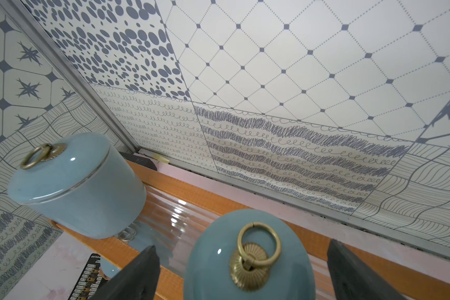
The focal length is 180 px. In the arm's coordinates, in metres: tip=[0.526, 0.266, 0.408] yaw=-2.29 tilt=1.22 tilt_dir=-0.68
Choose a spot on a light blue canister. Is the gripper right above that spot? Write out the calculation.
Light blue canister: at (75, 180)
Spot straight below the gripper: (242, 253)
Gap right in the picture ≈ -0.142 m
Gap up in the picture ≈ 0.057 m
Picture right, in the arm's axes = (cos(yaw), sin(yaw)) = (cos(-2.29), sin(-2.29)) = (-0.659, -0.752)
Picture up, in the arm's axes = (-sin(yaw), cos(yaw)) = (0.752, -0.659)
Move = gap right × picture right + gap up × picture up = -0.142 × (-0.659, -0.752) + 0.057 × (0.752, -0.659) = (0.136, 0.069) m
Goal = tip + move = (0.526, 0.266) + (0.136, 0.069) = (0.662, 0.335) m
Length of the move = √(0.136² + 0.069²) = 0.153 m
Lined up (within 0.02 m)? 0.153 ≥ 0.02, so no
